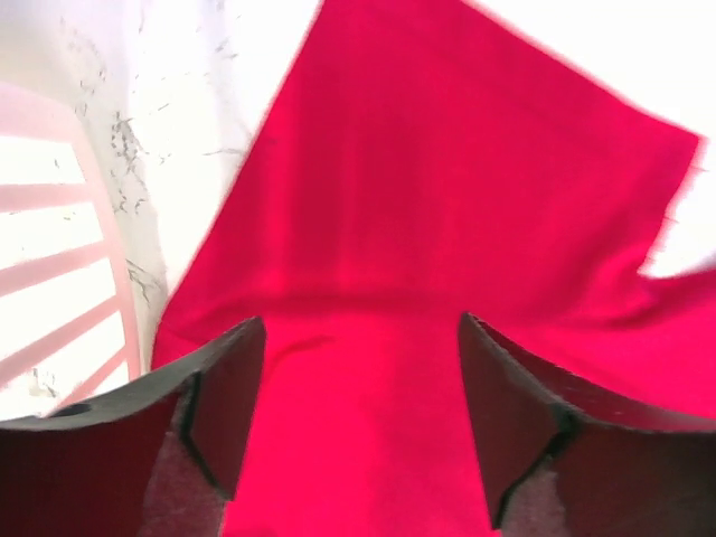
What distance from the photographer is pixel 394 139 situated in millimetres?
180

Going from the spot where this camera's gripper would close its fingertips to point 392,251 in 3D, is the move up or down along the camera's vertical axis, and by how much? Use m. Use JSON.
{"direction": "up", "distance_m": 0.027}

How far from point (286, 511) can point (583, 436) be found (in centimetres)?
20.7

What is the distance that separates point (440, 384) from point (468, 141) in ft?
0.362

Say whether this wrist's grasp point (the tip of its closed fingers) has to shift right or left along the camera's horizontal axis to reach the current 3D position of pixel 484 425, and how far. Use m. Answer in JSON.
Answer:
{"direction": "right", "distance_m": 0.033}

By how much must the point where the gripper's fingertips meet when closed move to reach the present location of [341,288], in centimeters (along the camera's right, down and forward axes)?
(-0.8, -1.1, 4.7)

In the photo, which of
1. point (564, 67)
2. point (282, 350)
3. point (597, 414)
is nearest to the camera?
point (597, 414)

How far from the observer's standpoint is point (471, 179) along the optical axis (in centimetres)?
18.3

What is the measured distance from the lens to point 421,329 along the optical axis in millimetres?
200

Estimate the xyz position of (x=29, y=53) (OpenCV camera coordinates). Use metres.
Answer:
(-0.135, -0.087, 0.175)

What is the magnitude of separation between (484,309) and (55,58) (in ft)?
0.683

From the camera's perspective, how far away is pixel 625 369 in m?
0.203

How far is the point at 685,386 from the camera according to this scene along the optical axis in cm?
20.4

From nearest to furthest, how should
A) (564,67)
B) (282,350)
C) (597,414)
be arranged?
1. (597,414)
2. (564,67)
3. (282,350)

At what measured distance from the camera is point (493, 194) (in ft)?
0.603

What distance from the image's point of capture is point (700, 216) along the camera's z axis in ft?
0.610

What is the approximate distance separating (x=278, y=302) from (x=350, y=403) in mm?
60

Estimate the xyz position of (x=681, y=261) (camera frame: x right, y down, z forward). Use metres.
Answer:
(0.139, -0.004, 0.190)

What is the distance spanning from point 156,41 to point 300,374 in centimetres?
15.4

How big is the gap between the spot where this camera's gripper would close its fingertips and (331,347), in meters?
0.058

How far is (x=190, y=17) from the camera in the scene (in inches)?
6.79

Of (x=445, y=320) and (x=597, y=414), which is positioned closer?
(x=597, y=414)

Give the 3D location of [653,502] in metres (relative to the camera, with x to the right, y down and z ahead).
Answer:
(0.035, 0.028, 0.052)

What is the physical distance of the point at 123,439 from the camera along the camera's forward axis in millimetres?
61

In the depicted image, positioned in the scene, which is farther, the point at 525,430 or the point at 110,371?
the point at 110,371

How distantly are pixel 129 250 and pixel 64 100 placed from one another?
6.6cm

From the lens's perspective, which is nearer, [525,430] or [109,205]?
[525,430]
